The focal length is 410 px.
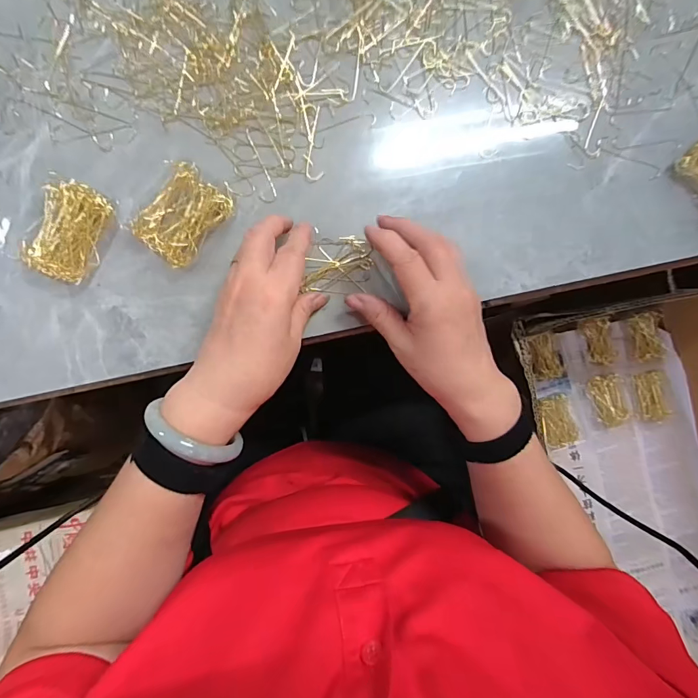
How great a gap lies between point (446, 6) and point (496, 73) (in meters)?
0.072

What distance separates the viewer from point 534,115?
35.7cm

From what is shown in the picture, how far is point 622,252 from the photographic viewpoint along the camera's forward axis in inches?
14.00

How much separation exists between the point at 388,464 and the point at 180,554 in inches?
9.00

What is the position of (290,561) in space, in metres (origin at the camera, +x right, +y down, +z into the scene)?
(-0.035, 0.128, 0.241)

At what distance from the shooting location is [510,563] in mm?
259

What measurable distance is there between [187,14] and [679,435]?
30.89 inches

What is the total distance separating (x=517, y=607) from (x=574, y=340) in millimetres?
461

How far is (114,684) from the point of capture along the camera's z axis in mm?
179

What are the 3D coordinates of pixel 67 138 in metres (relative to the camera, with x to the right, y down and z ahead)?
(-0.223, -0.167, 0.321)

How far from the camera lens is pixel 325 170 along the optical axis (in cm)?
33.8

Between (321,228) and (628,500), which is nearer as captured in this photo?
(321,228)

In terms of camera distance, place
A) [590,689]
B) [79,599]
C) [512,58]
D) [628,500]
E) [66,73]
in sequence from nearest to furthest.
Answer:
1. [590,689]
2. [79,599]
3. [66,73]
4. [512,58]
5. [628,500]

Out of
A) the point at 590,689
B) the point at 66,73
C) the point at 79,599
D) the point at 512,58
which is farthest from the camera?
the point at 512,58

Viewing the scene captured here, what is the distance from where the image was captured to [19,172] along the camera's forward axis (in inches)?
12.50

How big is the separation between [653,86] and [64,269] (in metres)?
0.524

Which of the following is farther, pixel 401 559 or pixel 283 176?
pixel 283 176

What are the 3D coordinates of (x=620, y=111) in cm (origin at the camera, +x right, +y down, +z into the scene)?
(24.0, -21.0, 36.5)

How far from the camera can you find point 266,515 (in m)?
0.351

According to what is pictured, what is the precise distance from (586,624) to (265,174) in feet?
1.229

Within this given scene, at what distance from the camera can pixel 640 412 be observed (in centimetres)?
59.2

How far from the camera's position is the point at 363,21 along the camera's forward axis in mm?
347

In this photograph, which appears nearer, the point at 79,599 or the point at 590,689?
the point at 590,689
